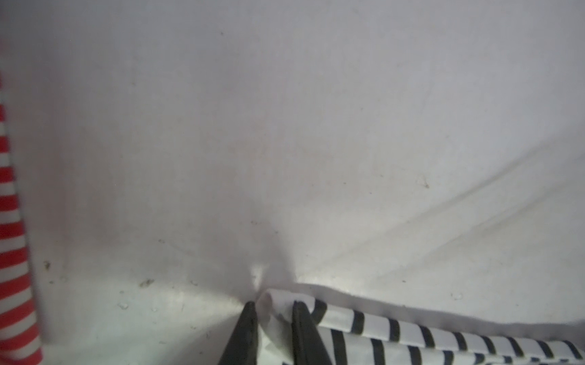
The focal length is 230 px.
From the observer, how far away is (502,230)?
0.364ft

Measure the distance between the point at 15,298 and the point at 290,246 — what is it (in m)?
0.097

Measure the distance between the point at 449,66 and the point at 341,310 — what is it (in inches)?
3.99

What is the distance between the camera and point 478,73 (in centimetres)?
9.0

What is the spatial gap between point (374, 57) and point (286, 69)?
1.23 inches

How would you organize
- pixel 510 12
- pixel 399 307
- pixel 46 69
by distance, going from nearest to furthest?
pixel 46 69, pixel 510 12, pixel 399 307

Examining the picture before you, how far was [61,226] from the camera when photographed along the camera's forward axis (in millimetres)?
77

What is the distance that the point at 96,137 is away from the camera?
73 millimetres

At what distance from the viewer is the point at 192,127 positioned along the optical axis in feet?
0.254

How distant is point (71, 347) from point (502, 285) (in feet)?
0.654

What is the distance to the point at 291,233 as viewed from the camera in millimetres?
94

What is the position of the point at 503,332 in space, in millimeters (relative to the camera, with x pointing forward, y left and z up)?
(128, -112, -75)

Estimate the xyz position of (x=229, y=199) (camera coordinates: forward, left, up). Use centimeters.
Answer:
(8.6, 2.4, -0.6)

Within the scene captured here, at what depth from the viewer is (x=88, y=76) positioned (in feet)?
0.224

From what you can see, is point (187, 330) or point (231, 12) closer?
point (231, 12)

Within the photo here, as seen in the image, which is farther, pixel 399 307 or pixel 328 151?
pixel 399 307

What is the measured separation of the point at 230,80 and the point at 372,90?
0.050 meters

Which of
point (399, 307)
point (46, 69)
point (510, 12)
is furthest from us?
point (399, 307)

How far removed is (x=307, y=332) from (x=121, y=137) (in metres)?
0.088

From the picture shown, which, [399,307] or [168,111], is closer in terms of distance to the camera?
[168,111]

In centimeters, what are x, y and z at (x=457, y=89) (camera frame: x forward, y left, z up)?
(9.0, -6.1, 3.3)

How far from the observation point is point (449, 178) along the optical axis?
0.325ft

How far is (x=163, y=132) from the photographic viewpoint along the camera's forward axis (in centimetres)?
7.6
